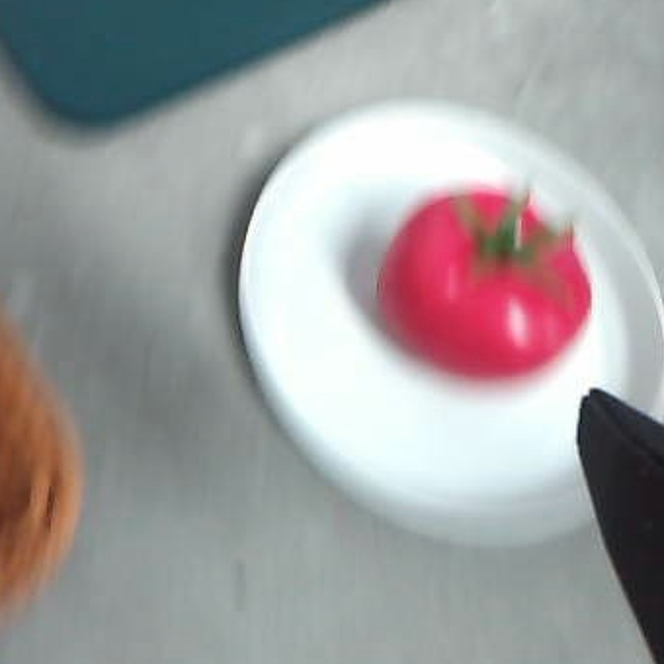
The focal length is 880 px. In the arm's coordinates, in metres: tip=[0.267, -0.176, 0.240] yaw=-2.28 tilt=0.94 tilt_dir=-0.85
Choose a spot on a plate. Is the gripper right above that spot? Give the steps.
Plate: at (463, 459)
Spot straight below the gripper: (166, 631)
Offset right in the image ≈ 0.113 m
Offset up in the image ≈ 0.062 m
Image right, in the arm's axes = (cos(yaw), sin(yaw)) = (cos(-2.28), sin(-2.28)) = (-0.651, -0.759)
Image up, in the arm's axes = (-sin(yaw), cos(yaw)) = (0.759, -0.651)
Move = offset right × image right + offset up × image up = 0.113 × (-0.651, -0.759) + 0.062 × (0.759, -0.651) = (-0.027, -0.126) m
Target = tip + move = (0.267, -0.176) + (-0.027, -0.126) = (0.240, -0.302) m
Length of the move = √((-0.027)² + (-0.126)²) = 0.129 m
Lined up (within 0.02 m)? 0.129 ≥ 0.02, so no
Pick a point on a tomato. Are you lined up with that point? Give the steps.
Tomato: at (485, 291)
Spot straight below the gripper: (166, 631)
Offset right in the image ≈ 0.101 m
Offset up in the image ≈ 0.103 m
Image right, in the arm's axes = (cos(yaw), sin(yaw)) = (cos(-2.28), sin(-2.28)) = (-0.651, -0.759)
Image up, in the arm's axes = (-sin(yaw), cos(yaw)) = (0.759, -0.651)
Move = offset right × image right + offset up × image up = 0.101 × (-0.651, -0.759) + 0.103 × (0.759, -0.651) = (0.012, -0.144) m
Target = tip + move = (0.267, -0.176) + (0.012, -0.144) = (0.279, -0.320) m
Length of the move = √(0.012² + (-0.144)²) = 0.144 m
Lined up (within 0.02 m)? 0.144 ≥ 0.02, so no
